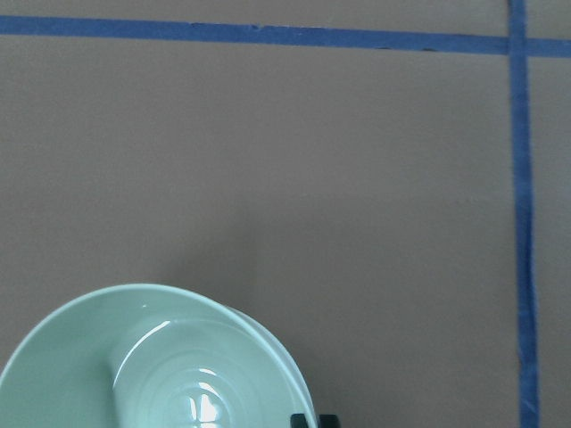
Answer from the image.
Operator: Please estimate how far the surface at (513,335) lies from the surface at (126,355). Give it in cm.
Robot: 18.2 centimeters
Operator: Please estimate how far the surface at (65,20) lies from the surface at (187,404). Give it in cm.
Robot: 19.6 centimeters
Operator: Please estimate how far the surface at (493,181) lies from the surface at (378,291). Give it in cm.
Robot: 7.9 centimeters
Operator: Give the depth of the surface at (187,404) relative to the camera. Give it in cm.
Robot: 19.3 centimeters
